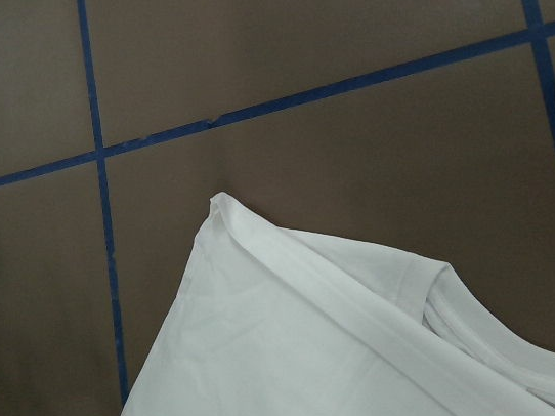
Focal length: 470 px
For this image, determine the depth of the surface at (158, 84). 44.5 centimetres
please estimate depth for the surface at (354, 315) 37.1 centimetres
In the actual world, the surface at (158, 84) is how far from the surface at (219, 203)? 13.3 centimetres
What's the z-distance of the surface at (84, 131) from the camera? 47.5 centimetres
i need the depth for the surface at (236, 373) 40.6 centimetres
Say whether the surface at (1, 8) is located less than 20 centimetres from the camera that shot this. Yes or no? no
Taking 20 centimetres as the threshold, is the surface at (312, 295) beyond it from the camera? Yes or no? yes
What's the range from the camera to the surface at (219, 203)? 41.3 centimetres
